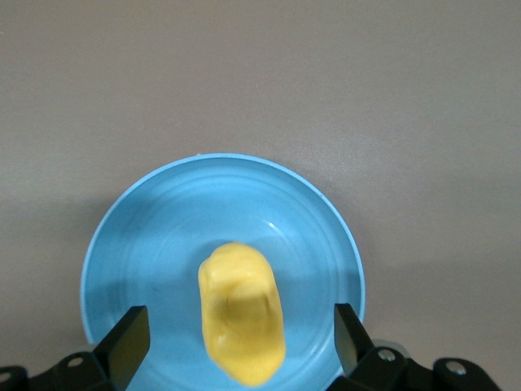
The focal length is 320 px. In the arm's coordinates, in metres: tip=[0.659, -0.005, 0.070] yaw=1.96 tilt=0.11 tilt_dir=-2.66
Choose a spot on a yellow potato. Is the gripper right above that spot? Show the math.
Yellow potato: pixel (242, 322)
Going straight down, the gripper lands at: (244, 298)
Offset right in the picture ~ -0.002 m
Offset up in the picture ~ -0.014 m
Picture right, in the arm's axes = (cos(yaw), sin(yaw)) = (cos(1.96), sin(1.96)) = (-0.379, 0.925)
Picture up, in the arm's axes = (-sin(yaw), cos(yaw)) = (-0.925, -0.379)
Move = offset right * picture right + offset up * picture up = -0.002 * (-0.379, 0.925) + (-0.014) * (-0.925, -0.379) = (0.014, 0.003) m
Goal = tip + move = (0.659, -0.005) + (0.014, 0.003) = (0.673, -0.002) m
Length of the move = sqrt(0.014**2 + 0.003**2) = 0.014 m
Lined up (within 0.02 m)? 0.014 < 0.02, so yes
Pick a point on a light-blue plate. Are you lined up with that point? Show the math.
Light-blue plate: pixel (146, 236)
Going straight down, the gripper lands at: (244, 298)
Offset right in the picture ~ -0.074 m
Offset up in the picture ~ 0.031 m
Picture right, in the arm's axes = (cos(yaw), sin(yaw)) = (cos(1.96), sin(1.96)) = (-0.379, 0.925)
Picture up, in the arm's axes = (-sin(yaw), cos(yaw)) = (-0.925, -0.379)
Move = offset right * picture right + offset up * picture up = -0.074 * (-0.379, 0.925) + 0.031 * (-0.925, -0.379) = (-0.001, -0.080) m
Goal = tip + move = (0.659, -0.005) + (-0.001, -0.080) = (0.658, -0.085) m
Length of the move = sqrt((-0.001)**2 + (-0.080)**2) = 0.080 m
Lined up (within 0.02 m)? 0.080 >= 0.02, so no
